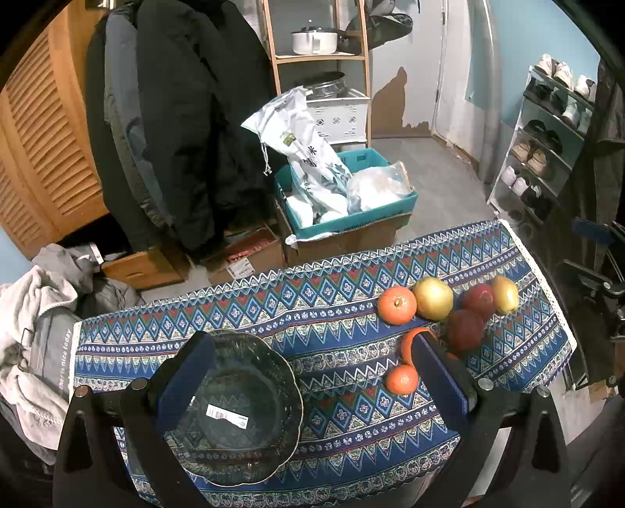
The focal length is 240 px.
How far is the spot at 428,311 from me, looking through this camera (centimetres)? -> About 35.7 centimetres.
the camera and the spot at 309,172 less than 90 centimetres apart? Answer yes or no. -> Yes.
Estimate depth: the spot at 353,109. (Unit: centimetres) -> About 63.8 centimetres.
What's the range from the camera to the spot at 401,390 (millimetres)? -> About 285 millimetres.
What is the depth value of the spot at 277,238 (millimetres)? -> About 788 millimetres.
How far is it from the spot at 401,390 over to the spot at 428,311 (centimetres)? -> About 13.9 centimetres.
